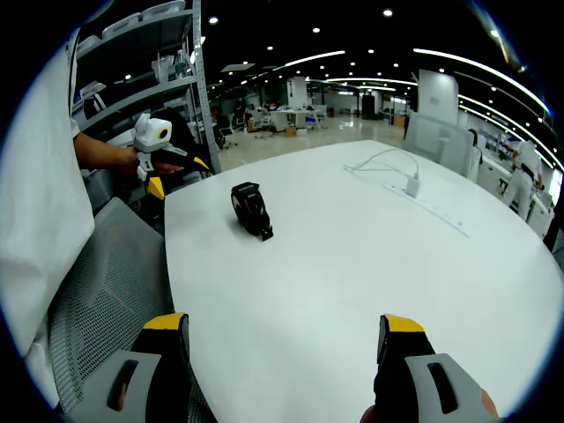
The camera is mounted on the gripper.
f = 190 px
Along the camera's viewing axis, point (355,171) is 541 mm out.
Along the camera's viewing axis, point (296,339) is 190 mm out.
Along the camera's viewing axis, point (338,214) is 373 mm out.
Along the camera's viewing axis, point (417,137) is 839 mm out.
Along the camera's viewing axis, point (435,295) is 202 mm out.
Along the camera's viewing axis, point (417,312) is 190 mm out.
